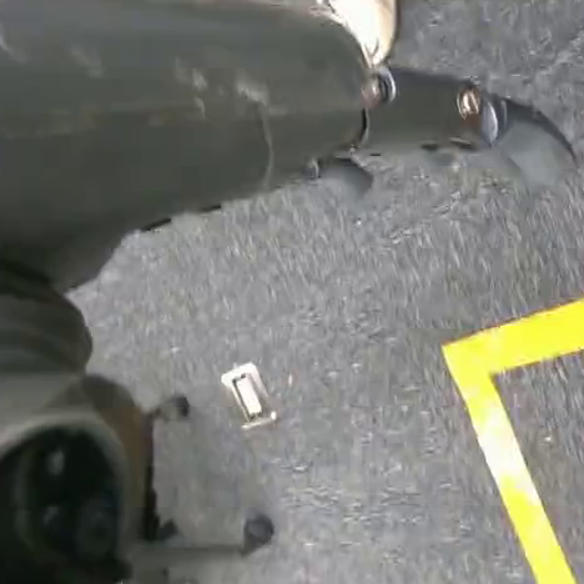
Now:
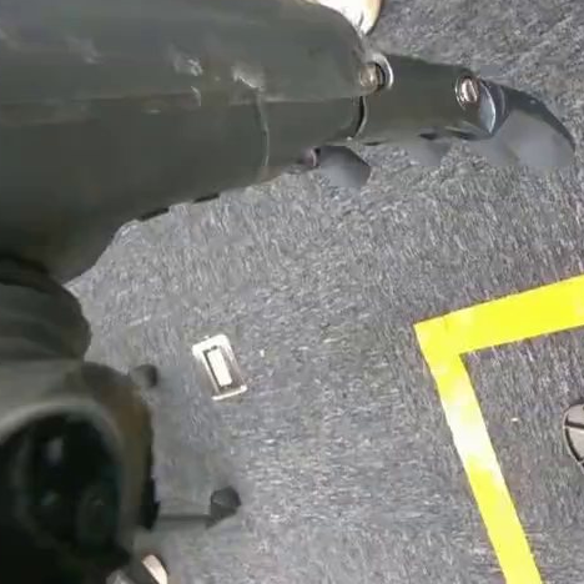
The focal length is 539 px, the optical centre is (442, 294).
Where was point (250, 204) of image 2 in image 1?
[273, 232]
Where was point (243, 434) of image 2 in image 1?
[275, 462]
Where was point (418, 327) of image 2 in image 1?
[446, 348]
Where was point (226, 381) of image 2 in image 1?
[256, 409]
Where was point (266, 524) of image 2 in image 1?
[300, 552]
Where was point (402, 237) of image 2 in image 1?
[426, 259]
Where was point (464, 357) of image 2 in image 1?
[494, 377]
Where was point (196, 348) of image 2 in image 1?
[225, 377]
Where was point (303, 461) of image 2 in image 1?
[335, 487]
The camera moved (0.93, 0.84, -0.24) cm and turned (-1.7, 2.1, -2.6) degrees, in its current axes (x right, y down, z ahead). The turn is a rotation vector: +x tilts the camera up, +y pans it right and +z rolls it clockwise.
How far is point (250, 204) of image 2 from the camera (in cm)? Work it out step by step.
Match in image 1: (273, 232)
Lens distortion: small
Without the rotation = (273, 232) rotated by (1.7, -2.1, 2.6) degrees = (254, 207)
Disparity in x = 254 - 250 = 4 px, too small to triangulate
Estimated depth: about 88.2 cm
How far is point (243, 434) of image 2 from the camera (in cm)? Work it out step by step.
Match in image 1: (275, 462)
Lens distortion: small
Without the rotation = (275, 462) rotated by (1.7, -2.1, 2.6) degrees = (247, 438)
Disparity in x = 247 - 243 = 4 px, too small to triangulate
Estimated depth: about 99.9 cm
